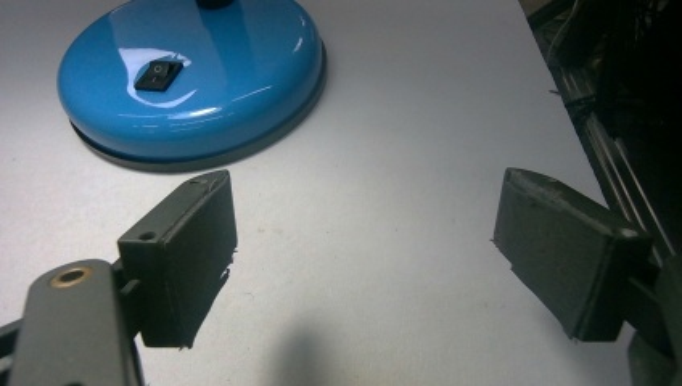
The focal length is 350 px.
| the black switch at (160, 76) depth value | 0.16 meters. |
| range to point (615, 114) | 1.13 meters. |
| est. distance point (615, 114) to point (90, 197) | 1.43 meters. |
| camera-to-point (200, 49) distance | 0.18 meters. |
